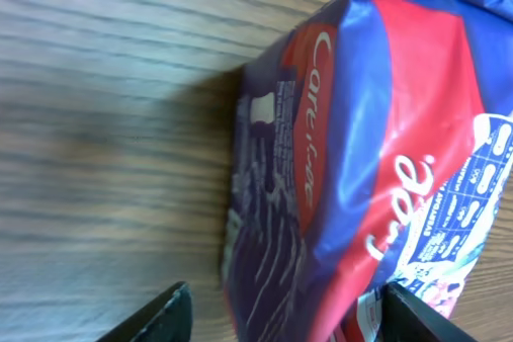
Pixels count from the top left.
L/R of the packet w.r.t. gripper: right
